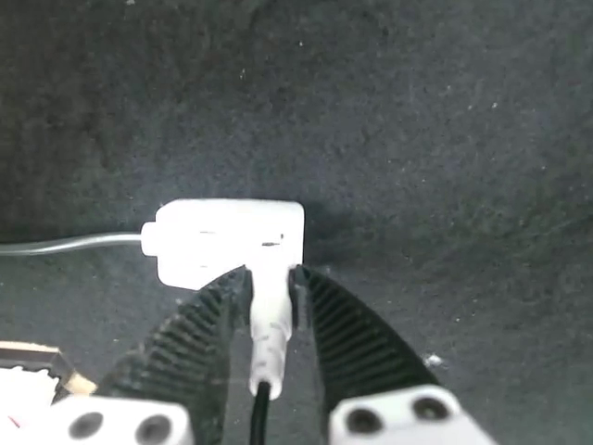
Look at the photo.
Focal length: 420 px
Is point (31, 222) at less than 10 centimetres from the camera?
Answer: No.
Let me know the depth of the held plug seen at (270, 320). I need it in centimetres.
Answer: Its depth is about 12.1 centimetres.
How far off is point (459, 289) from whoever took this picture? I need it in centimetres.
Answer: It's 13.7 centimetres away.
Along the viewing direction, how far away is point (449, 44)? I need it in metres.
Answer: Somewhere near 0.097 metres.
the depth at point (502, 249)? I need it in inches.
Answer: 4.9 inches, roughly.
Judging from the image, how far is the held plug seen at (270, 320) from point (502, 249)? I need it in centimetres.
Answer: I get 7.2 centimetres.
